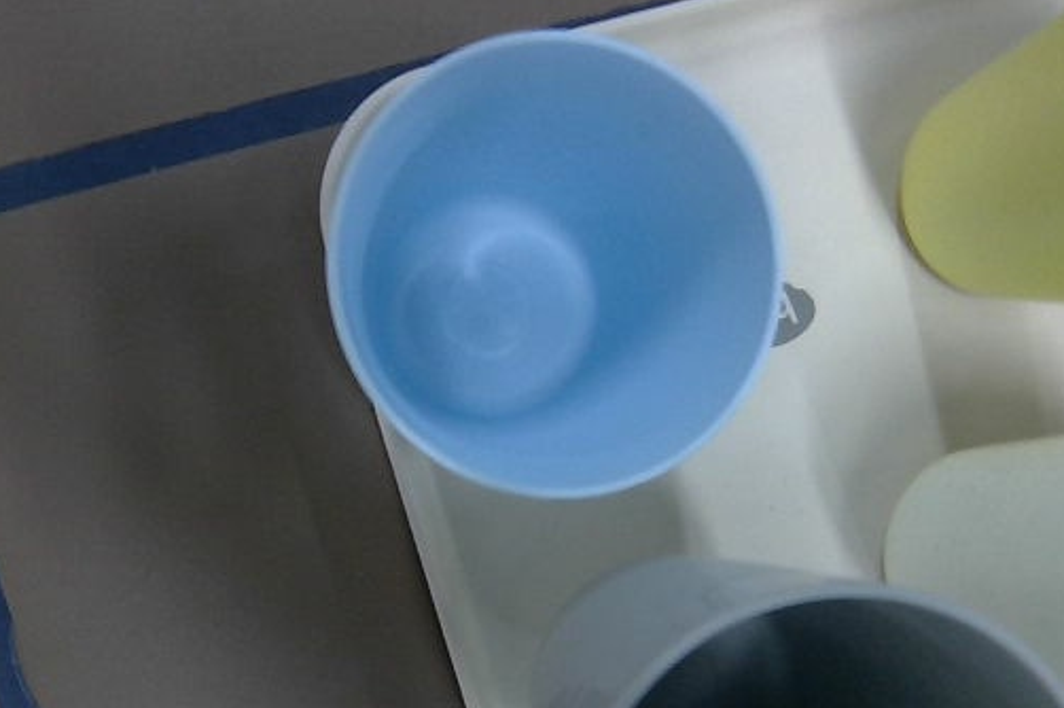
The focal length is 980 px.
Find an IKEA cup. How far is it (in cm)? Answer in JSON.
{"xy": [552, 225], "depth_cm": 22.9}
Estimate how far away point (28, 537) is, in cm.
22.7
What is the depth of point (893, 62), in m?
0.251
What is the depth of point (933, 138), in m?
0.234
